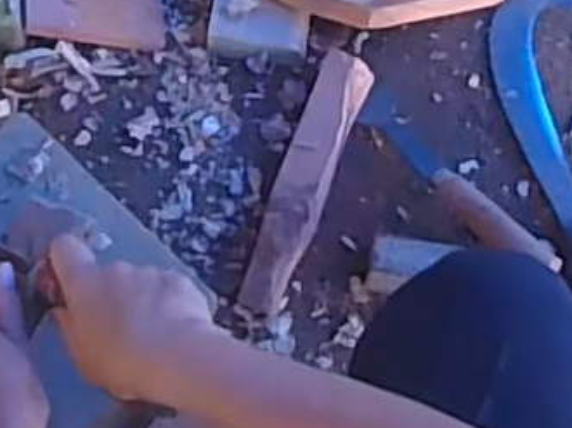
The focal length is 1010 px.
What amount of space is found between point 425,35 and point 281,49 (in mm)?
160

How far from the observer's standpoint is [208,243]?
95.9 cm

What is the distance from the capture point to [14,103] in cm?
98.4

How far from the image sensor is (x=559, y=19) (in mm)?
1092

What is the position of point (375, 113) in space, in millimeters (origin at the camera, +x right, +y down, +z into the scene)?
(88, -102, 1023)

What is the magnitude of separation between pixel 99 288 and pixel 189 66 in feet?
1.567

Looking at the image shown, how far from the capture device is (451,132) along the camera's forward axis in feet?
3.404

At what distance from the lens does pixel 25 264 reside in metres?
0.639

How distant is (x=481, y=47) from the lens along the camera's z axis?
1.068 meters

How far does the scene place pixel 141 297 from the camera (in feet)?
1.868

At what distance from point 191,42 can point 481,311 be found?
1.672ft

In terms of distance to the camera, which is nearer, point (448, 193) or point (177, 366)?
point (177, 366)

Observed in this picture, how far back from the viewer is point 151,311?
0.557 m

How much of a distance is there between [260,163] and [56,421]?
31.4cm

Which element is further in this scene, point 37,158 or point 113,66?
point 113,66

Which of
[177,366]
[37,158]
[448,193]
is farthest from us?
[448,193]

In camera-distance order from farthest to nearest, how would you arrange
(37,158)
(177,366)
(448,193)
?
(448,193), (37,158), (177,366)

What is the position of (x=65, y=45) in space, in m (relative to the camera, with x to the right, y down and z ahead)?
(-0.223, -0.170, 0.993)

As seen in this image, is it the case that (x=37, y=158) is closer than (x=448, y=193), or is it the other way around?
(x=37, y=158)

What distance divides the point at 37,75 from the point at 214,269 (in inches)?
10.44

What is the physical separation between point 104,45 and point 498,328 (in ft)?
1.807

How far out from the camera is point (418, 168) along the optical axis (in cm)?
99.6

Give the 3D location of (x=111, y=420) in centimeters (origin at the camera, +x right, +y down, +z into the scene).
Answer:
(-15.1, 17.7, 86.6)
